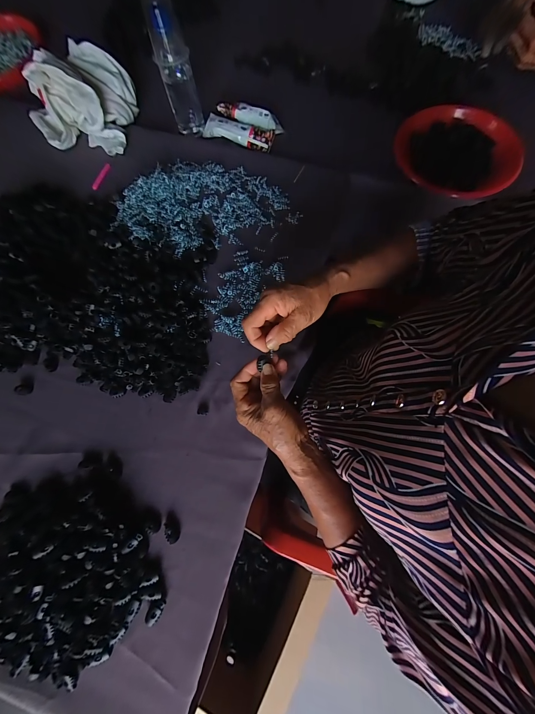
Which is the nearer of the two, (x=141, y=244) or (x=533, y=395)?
(x=533, y=395)

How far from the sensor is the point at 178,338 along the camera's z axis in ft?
1.365

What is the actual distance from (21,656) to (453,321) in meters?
0.609

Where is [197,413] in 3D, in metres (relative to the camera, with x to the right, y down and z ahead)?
(-0.106, 0.086, 0.396)

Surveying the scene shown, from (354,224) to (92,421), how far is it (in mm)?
668

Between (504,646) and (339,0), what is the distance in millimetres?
1308

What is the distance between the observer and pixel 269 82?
0.618 meters

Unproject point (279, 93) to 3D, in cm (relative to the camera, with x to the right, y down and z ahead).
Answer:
(2.8, -60.7, 60.6)

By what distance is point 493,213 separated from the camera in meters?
0.260

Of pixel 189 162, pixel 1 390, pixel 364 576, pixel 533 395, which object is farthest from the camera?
pixel 189 162

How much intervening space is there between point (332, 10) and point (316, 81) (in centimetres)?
40.0

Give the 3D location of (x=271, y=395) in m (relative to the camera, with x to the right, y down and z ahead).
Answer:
(0.004, 0.043, 0.297)

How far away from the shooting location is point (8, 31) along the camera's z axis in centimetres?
68.5

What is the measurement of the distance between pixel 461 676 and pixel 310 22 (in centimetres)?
134.8

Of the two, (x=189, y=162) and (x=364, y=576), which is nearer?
(x=364, y=576)

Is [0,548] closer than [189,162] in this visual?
Yes

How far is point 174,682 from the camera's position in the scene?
31.5 cm

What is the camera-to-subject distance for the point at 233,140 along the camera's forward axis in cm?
55.8

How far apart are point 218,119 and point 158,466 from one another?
690 mm

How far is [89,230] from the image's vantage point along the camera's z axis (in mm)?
481

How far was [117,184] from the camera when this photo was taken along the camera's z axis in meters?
0.528

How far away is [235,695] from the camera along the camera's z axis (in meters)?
0.632

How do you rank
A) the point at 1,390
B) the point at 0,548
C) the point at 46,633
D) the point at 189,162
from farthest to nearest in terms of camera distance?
the point at 189,162 → the point at 1,390 → the point at 0,548 → the point at 46,633
